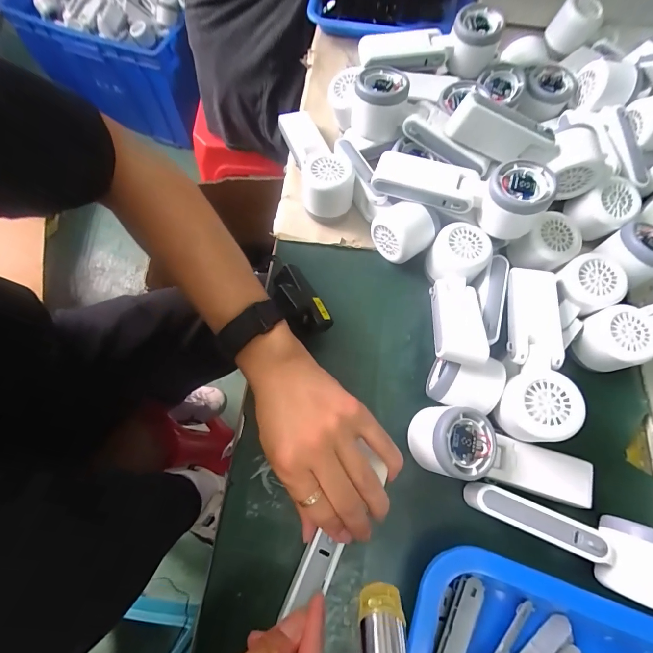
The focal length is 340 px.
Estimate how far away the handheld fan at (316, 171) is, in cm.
41.8
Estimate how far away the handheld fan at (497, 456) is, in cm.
30.4
